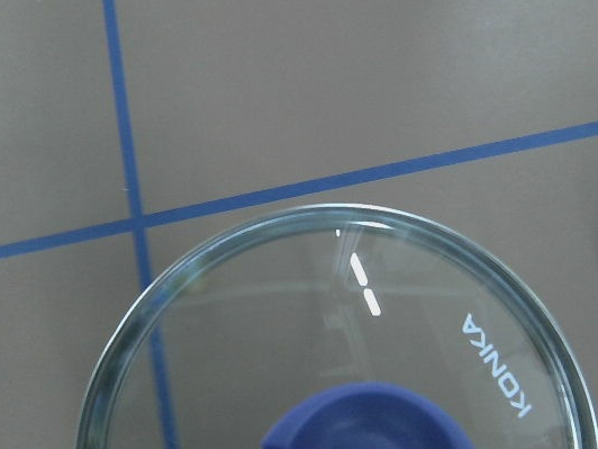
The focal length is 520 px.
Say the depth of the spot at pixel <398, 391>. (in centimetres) 14.6 cm
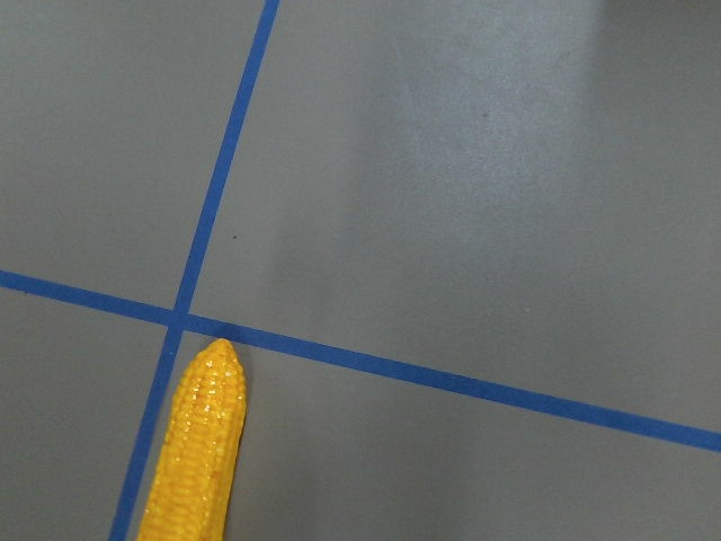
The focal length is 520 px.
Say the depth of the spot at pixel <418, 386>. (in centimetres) 29.9 cm
